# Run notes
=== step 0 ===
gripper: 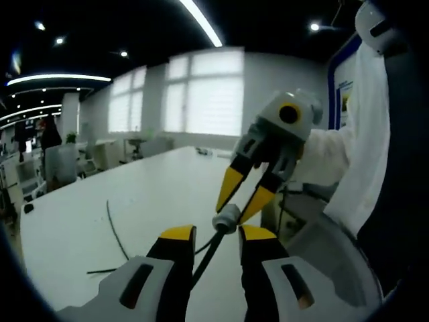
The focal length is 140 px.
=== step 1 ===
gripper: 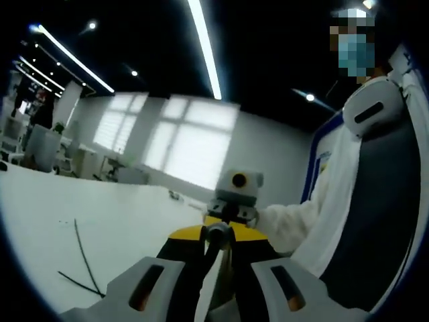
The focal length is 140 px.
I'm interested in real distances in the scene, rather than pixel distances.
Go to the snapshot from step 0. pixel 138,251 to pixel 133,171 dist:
80.2 centimetres
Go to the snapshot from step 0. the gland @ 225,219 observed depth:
11.5 centimetres
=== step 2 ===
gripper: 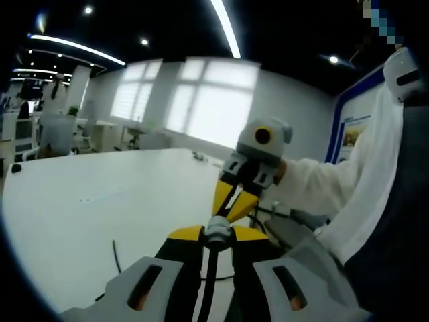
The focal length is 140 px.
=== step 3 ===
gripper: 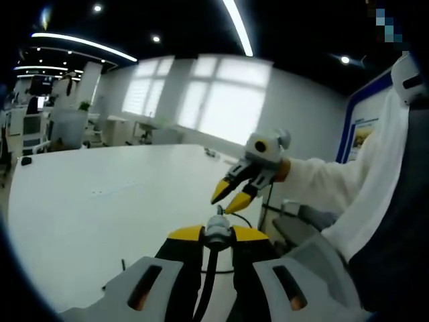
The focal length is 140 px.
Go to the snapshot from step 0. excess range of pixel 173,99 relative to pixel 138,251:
223.8 centimetres
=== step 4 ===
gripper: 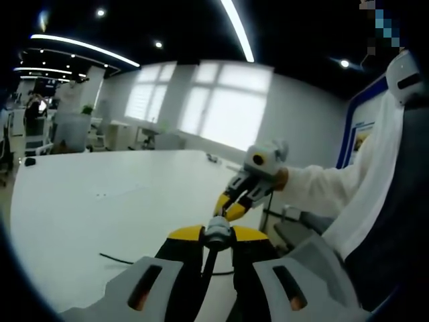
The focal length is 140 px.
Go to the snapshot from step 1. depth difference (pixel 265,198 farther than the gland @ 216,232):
227.3 centimetres
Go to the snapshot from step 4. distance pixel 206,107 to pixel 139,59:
292.1 centimetres
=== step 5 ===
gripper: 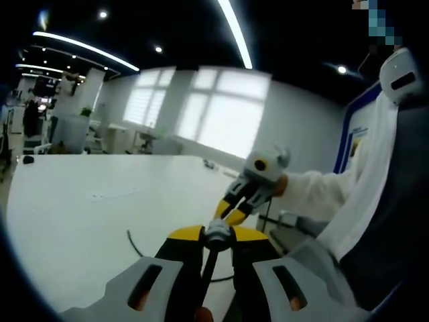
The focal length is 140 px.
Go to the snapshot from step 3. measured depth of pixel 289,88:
205.0 centimetres
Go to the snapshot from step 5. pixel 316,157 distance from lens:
208.0 centimetres
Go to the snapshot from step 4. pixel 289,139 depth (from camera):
220.6 centimetres
